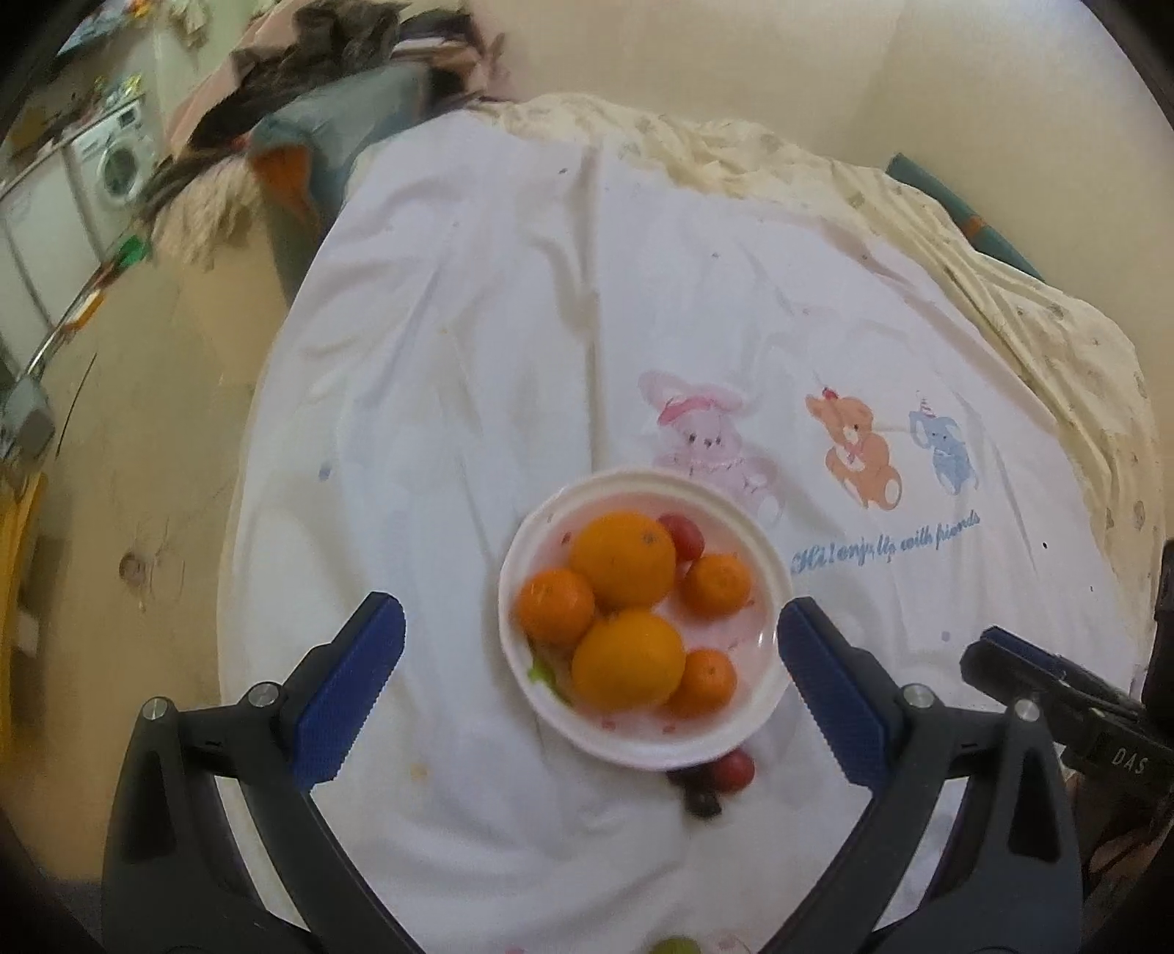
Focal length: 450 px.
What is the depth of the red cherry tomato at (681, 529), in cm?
30.0
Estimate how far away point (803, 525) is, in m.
0.33
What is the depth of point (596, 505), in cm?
30.1
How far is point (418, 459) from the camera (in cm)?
28.6
